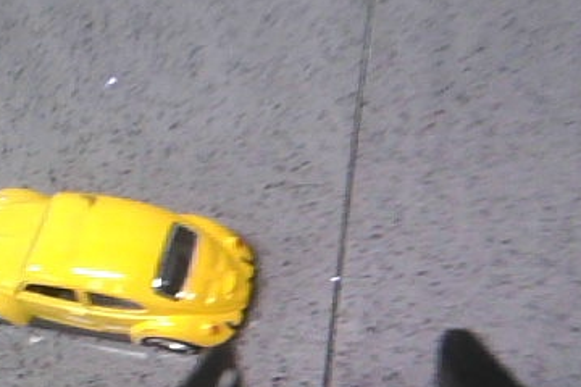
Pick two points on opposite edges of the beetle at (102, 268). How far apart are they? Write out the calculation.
Actual size ≈ 4.9 cm
Edge pixels: (92, 333), (113, 198)
Size in the image = √((113 - 92)² + (333 - 198)²) = 137 px
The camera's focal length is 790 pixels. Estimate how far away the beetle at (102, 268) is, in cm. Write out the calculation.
Distance from the camera = focal length · actual size / size in the image = 790 · 4.9 / 137 = 28.3 cm
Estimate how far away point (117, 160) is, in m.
0.33
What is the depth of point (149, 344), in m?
0.28
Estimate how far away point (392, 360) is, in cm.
27.9
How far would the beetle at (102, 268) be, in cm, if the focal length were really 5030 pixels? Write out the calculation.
Distance from the camera = focal length · actual size / size in the image = 5030 · 4.9 / 137 = 179.9 cm
